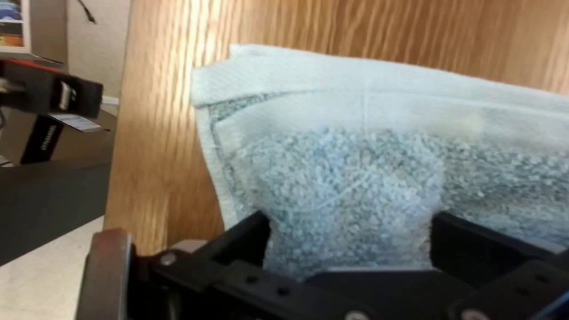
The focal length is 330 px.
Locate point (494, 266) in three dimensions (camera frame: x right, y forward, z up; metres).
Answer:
(0.070, 0.110, -0.036)

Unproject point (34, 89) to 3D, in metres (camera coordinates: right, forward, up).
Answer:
(-0.126, 0.163, 0.036)

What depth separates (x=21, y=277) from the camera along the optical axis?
932mm

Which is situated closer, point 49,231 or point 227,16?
point 227,16

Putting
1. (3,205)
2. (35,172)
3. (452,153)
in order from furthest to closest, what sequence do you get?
(35,172), (3,205), (452,153)

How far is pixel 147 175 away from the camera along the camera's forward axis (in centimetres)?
13.8

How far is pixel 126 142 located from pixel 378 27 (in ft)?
0.37

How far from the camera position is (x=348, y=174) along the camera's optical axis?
133mm

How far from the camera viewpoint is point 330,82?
13.0 cm

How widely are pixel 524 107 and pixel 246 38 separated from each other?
11.1 centimetres

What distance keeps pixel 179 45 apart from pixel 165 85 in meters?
0.02

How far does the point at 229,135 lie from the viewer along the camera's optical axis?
134mm

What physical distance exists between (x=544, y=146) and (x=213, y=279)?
0.13 metres

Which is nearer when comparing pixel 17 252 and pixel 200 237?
pixel 200 237

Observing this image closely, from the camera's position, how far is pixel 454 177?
0.13 metres

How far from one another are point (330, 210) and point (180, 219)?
0.06m

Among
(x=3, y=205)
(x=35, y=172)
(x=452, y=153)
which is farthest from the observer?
(x=35, y=172)

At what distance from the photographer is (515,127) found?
125mm

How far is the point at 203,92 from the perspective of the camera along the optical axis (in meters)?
0.13

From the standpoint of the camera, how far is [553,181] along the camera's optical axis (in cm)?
12.5

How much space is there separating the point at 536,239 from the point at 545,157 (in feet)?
0.11

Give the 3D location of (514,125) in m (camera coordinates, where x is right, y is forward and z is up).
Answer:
(0.087, 0.125, 0.014)
